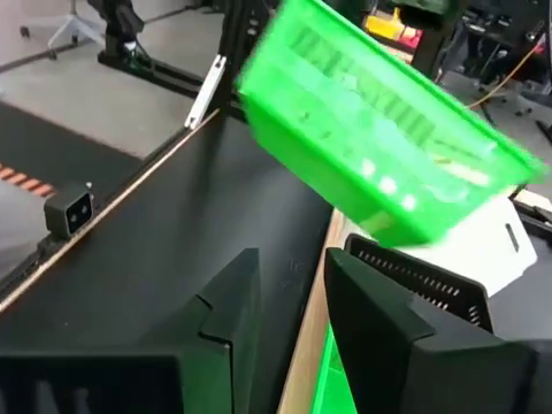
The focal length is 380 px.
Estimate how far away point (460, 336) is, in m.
0.061
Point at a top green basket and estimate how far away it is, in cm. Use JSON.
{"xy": [399, 155], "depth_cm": 17.7}
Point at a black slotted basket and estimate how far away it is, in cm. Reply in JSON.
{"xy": [455, 293], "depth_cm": 40.2}
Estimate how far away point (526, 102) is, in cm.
372.2
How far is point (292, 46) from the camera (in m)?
0.180
